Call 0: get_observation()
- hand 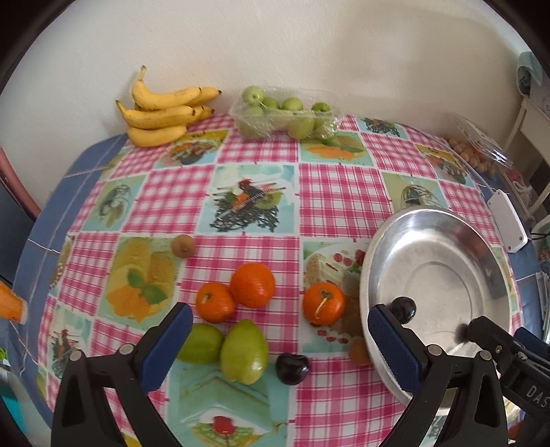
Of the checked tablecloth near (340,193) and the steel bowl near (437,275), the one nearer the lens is the steel bowl.
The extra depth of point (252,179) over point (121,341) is 11 centimeters.
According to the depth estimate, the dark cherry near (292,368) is 14 centimeters from the camera.
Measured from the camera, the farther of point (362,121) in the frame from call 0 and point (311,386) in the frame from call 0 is point (362,121) in the frame from call 0.
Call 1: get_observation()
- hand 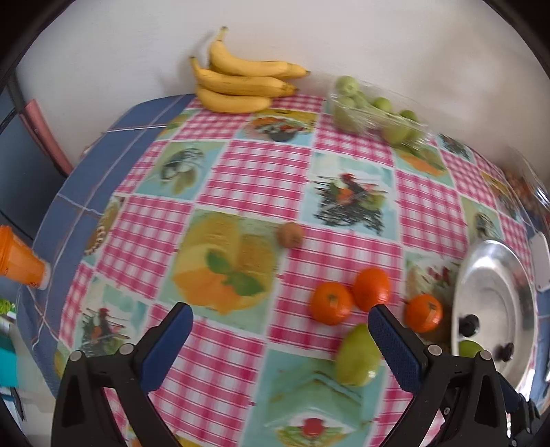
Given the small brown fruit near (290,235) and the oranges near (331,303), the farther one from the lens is the small brown fruit.
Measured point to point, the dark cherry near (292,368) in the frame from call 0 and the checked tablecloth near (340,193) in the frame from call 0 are 21 centimeters apart.
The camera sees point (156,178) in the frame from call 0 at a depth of 29 centimeters.
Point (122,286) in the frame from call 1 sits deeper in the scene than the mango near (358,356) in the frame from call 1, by 6 centimeters.
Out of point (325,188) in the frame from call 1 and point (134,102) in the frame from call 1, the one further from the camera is point (134,102) in the frame from call 1.
